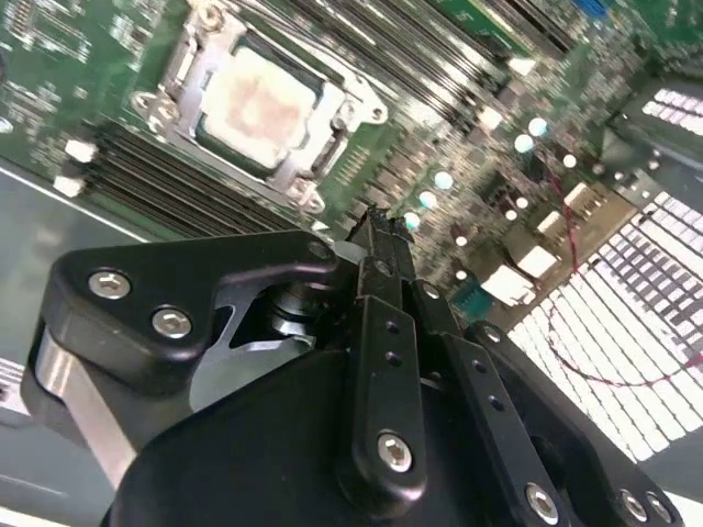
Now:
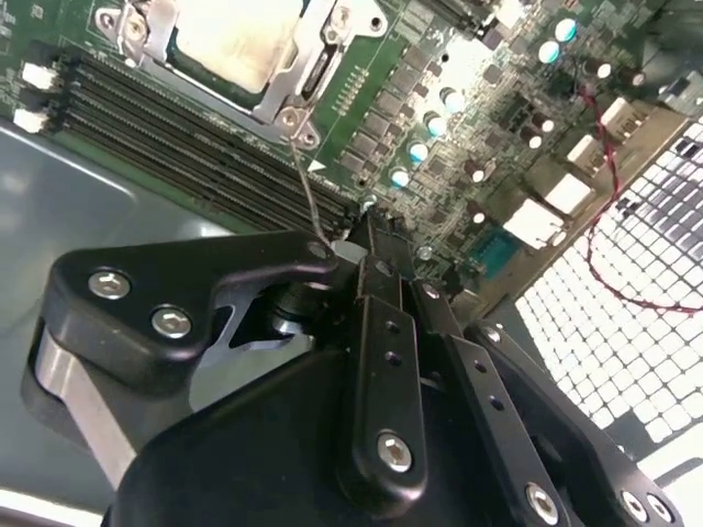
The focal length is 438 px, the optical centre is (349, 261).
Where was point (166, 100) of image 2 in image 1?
[190, 169]
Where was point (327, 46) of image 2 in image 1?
[335, 131]
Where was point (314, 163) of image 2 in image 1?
[318, 223]
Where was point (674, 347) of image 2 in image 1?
[613, 408]
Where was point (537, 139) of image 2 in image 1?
[512, 213]
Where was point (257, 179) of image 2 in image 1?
hidden
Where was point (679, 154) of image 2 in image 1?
[626, 237]
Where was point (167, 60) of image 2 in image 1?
[193, 137]
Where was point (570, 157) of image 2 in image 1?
[540, 228]
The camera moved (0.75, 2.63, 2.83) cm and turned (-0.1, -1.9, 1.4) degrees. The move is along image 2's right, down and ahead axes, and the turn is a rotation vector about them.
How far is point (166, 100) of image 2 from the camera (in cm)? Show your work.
Match in image 1: (190, 169)
Lens distortion: small
Without the rotation = (190, 169) rotated by (0.1, 1.9, -1.4) degrees = (204, 173)
Disparity in y = 173 - 100 = 73 px
Pixels from centre = 173 - 261 = -88 px
Depth = (focal length · move down - pixels from centre · move ahead) / disparity = (438 · 2.63 - (-88) · 2.83) / 73 = (1151.94 - (-249.04)) / 73 = 1400.98 / 73 = 19.2 cm
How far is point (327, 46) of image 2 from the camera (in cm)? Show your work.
Match in image 1: (335, 131)
Lens distortion: small
Without the rotation = (335, 131) rotated by (0.1, 1.9, -1.4) degrees = (346, 130)
Disparity in y = 130 - 46 = 84 px
Pixels from centre = 130 - 261 = -131 px
Depth = (focal length · move down - pixels from centre · move ahead) / disparity = (438 · 2.63 - (-131) · 2.83) / 84 = (1151.94 - (-370.73)) / 84 = 1522.67 / 84 = 18.1 cm
